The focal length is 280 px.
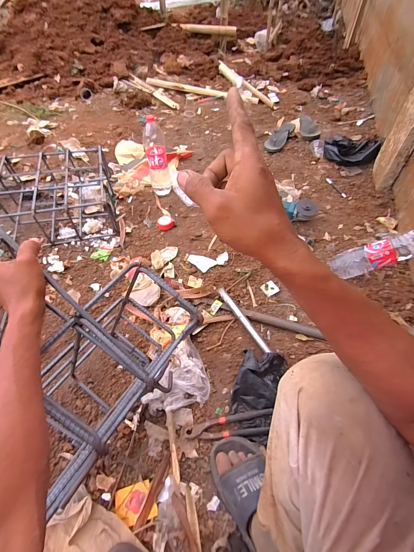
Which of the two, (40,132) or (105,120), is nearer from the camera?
(40,132)

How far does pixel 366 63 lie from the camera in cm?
204.2

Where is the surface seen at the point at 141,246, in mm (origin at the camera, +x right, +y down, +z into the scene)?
(-250, -114, 1052)

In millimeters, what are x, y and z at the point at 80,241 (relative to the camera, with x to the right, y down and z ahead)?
(-485, -130, 1054)

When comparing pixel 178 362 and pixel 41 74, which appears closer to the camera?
pixel 178 362

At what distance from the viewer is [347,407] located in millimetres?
280

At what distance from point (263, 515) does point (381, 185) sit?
1.257 metres

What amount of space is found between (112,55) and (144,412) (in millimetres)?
2409

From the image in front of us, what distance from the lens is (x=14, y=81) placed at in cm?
185.5

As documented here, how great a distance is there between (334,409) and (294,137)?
5.127 feet

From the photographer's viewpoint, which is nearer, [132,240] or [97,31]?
[132,240]

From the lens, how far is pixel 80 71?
1.927 meters

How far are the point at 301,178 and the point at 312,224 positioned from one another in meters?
0.324

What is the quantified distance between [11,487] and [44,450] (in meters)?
0.040

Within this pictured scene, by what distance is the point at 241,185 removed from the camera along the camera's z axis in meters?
0.233

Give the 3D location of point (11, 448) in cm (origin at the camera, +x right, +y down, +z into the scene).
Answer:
(-18.6, 16.4, 26.3)

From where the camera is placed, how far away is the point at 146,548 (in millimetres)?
543

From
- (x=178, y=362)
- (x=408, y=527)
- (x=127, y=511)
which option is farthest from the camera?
(x=178, y=362)

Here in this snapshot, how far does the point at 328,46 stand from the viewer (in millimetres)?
2133

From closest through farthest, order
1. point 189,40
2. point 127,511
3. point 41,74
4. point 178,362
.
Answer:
point 127,511, point 178,362, point 41,74, point 189,40

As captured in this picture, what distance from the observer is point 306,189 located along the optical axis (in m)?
1.236

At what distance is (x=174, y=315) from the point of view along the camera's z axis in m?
0.848

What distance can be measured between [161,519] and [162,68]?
2.511 meters
